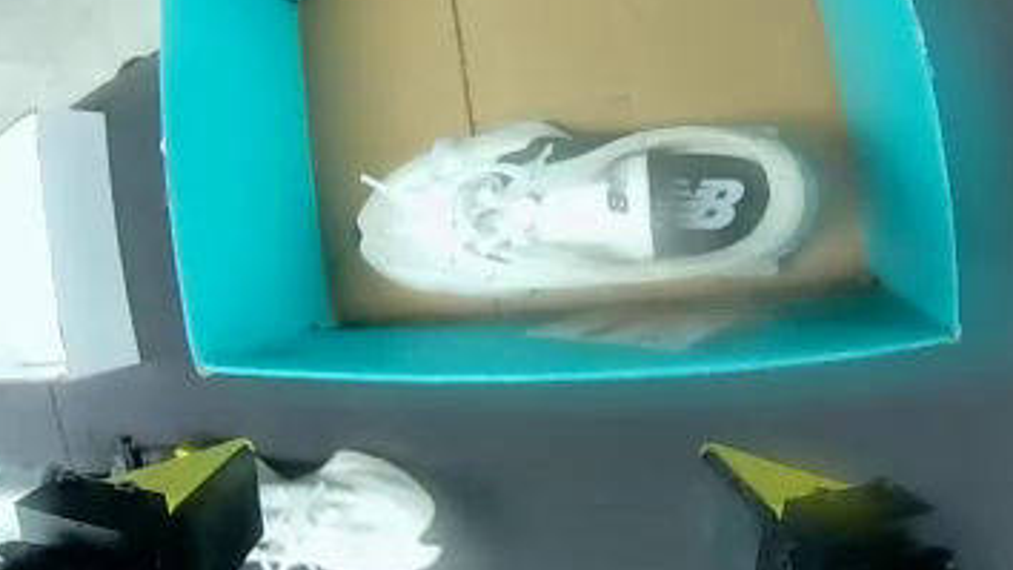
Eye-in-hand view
Of the white shoe at (525, 207) and the white box, the one nearer the lens is the white shoe.
The real width of the white shoe at (525, 207) is roughly 3 inches.
The real-world distance between the white shoe at (525, 207) and the white box at (67, 244) is approximately 20 inches.
